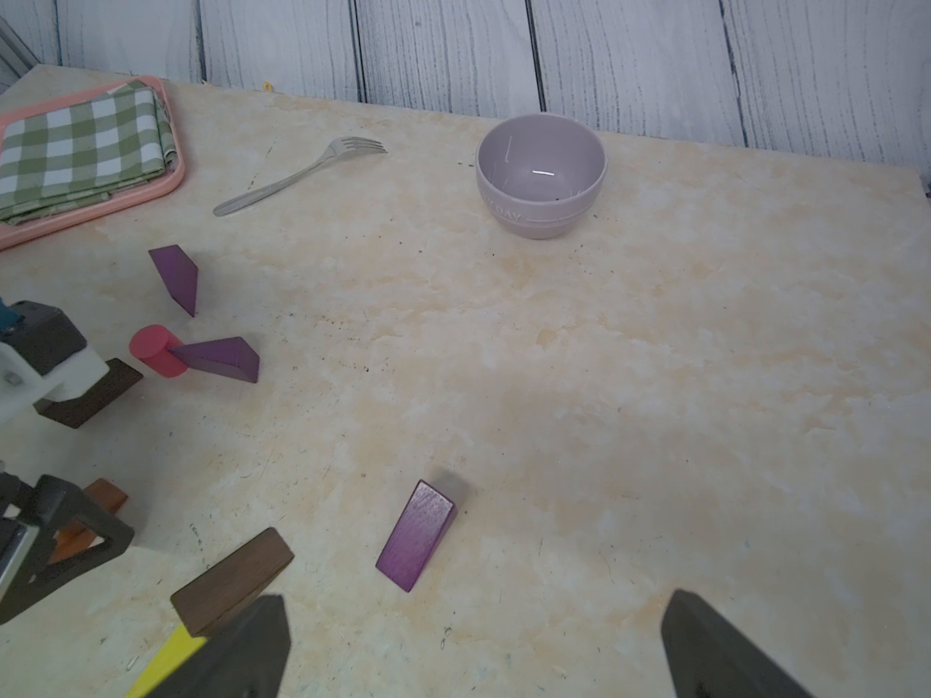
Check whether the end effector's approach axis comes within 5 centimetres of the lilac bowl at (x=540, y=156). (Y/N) N
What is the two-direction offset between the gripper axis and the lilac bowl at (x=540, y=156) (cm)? Move the gripper 5.4 centimetres to the right and 9.4 centimetres up.
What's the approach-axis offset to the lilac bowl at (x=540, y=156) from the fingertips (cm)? Still 36.3 centimetres.
